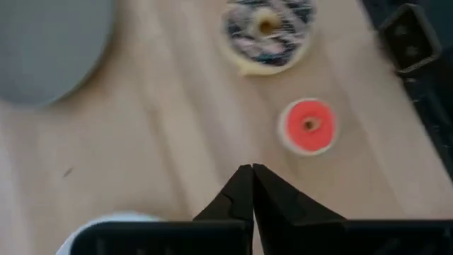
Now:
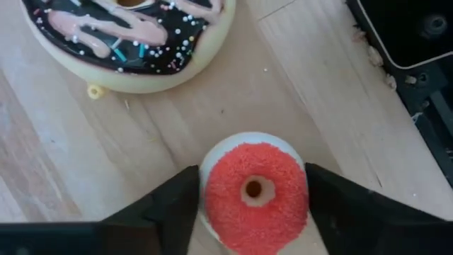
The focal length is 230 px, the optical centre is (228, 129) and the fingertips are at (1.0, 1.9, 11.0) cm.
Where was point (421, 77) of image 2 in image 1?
[417, 78]
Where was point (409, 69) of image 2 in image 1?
[409, 73]
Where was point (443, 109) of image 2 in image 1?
[433, 99]
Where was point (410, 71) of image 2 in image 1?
[410, 74]
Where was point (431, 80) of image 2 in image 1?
[424, 81]
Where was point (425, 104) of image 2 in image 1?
[421, 95]
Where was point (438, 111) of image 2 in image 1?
[431, 101]
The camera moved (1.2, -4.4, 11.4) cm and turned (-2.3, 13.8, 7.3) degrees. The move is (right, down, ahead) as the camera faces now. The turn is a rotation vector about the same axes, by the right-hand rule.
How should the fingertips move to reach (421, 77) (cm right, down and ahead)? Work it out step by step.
In image 1: (417, 78)
Lens distortion: small
Corrected for the turn = (417, 78) rotated by (2.3, -13.8, -7.3) degrees = (333, 59)
Shift in x = 333 - 421 = -88 px
Pixels from centre = 333 - 228 = 105 px
Depth = (focal length × move right - pixels from centre × move ahead) / shift = (230 × 1.2 - 105 × 11.4) / (-88) = (276 - 1197) / (-88) = -921 / (-88) = 10.5 cm
Right of the camera ≈ 9.0 cm
Down from the camera ≈ -2.4 cm
Offset = (right, down, depth) - fingertips = (9.0, -2.4, 10.5) - (1.0, 1.9, 11.0) = (8.0, -4.3, -0.5) cm
Between the fingers? no
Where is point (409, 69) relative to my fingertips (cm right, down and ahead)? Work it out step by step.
In image 1: (409, 73)
Lens distortion: small
Corrected for the turn = (409, 73) rotated by (2.3, -13.8, -7.3) degrees = (326, 55)
Shift in x = 326 - 409 = -83 px
Pixels from centre = 326 - 228 = 98 px
Depth = (focal length × move right - pixels from centre × move ahead) / shift = (230 × 1.2 - 98 × 11.4) / (-83) = (276 - 1117.2) / (-83) = -841.2 / (-83) = 10.1 cm
Right of the camera ≈ 8.1 cm
Down from the camera ≈ -2.7 cm
Offset = (right, down, depth) - fingertips = (8.1, -2.7, 10.1) - (1.0, 1.9, 11.0) = (7.1, -4.6, -0.9) cm
Between the fingers? no
